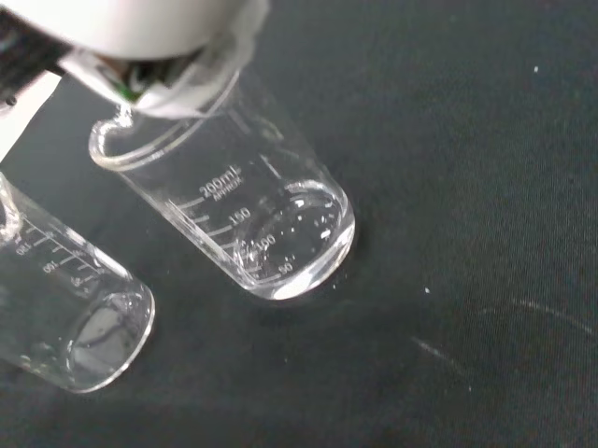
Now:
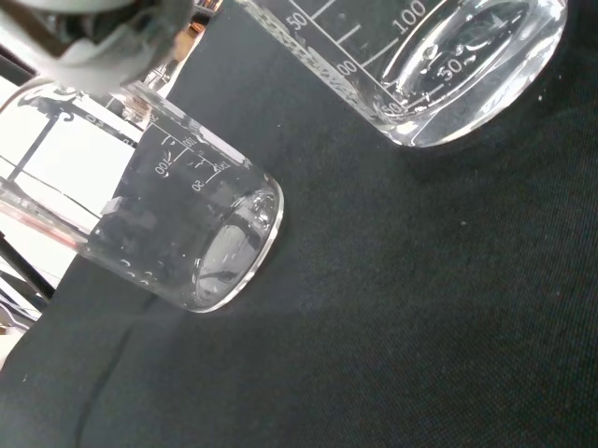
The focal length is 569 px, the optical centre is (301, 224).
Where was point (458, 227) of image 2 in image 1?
[283, 362]
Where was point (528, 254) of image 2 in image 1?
[319, 390]
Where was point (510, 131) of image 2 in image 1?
[317, 303]
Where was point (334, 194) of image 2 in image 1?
[198, 313]
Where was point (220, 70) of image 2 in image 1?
[81, 142]
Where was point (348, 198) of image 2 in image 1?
[208, 319]
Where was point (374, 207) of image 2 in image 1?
[228, 332]
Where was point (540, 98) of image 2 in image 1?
[334, 287]
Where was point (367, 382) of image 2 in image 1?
out of view
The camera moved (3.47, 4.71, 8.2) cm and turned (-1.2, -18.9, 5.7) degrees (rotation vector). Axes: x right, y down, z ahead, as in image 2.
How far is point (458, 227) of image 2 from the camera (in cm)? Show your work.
In image 1: (283, 362)
Lens distortion: small
Corrected for the turn = (283, 362) rotated by (1.2, 18.9, -5.7) degrees = (489, 347)
Shift in y = 347 - 227 = 120 px
Pixels from centre = 347 - 224 = 123 px
Depth = (focal length × move down - pixels from centre × move ahead) / shift = (569 × 4.71 - 123 × 8.2) / 120 = (2679.99 - 1008.6) / 120 = 1671.39 / 120 = 13.9 cm
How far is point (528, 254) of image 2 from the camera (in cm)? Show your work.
In image 1: (319, 390)
Lens distortion: small
Corrected for the turn = (319, 390) rotated by (1.2, 18.9, -5.7) degrees = (533, 376)
Shift in y = 376 - 254 = 122 px
Pixels from centre = 376 - 224 = 152 px
Depth = (focal length × move down - pixels from centre × move ahead) / shift = (569 × 4.71 - 152 × 8.2) / 122 = (2679.99 - 1246.4) / 122 = 1433.59 / 122 = 11.8 cm
